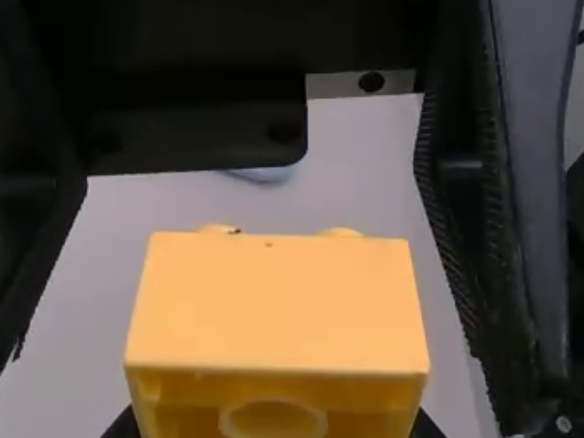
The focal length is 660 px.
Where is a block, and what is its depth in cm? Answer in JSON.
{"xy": [278, 361], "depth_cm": 6.5}
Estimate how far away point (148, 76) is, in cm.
13.6
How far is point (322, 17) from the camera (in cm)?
12.5
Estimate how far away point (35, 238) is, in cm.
11.7
